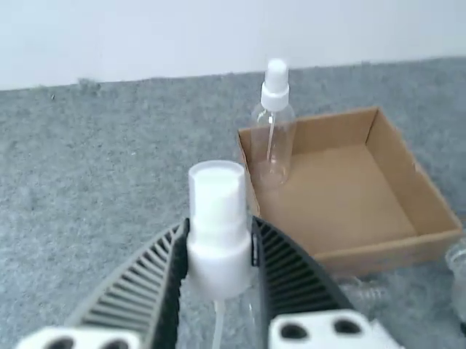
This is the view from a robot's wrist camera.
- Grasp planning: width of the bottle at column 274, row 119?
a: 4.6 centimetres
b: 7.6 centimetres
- a: 4.6 centimetres
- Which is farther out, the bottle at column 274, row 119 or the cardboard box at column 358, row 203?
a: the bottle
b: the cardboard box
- b: the cardboard box
